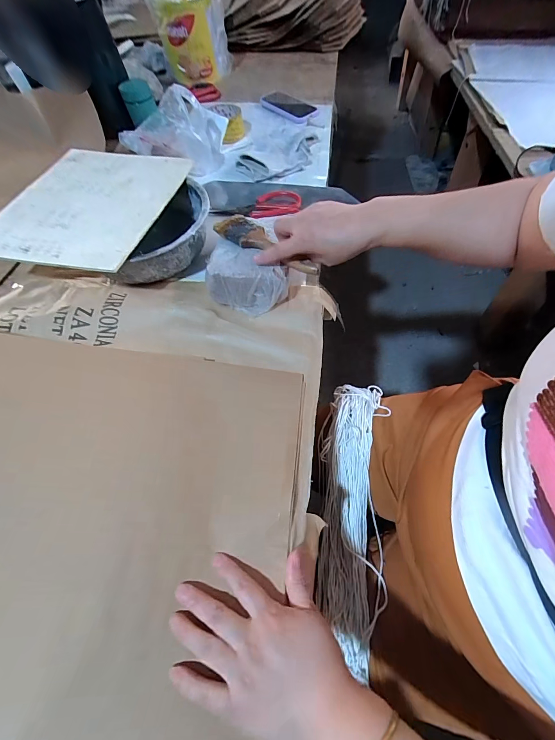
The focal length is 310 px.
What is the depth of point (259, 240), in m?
0.434
